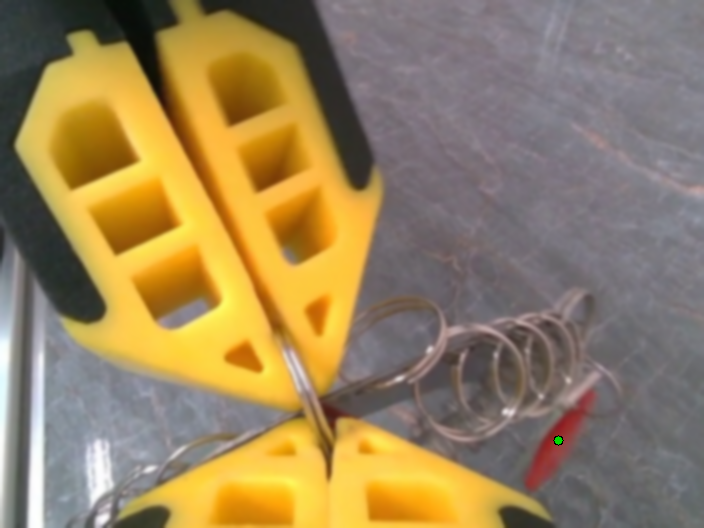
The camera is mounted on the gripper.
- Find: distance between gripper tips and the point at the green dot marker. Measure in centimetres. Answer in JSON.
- {"value_cm": 20.2}
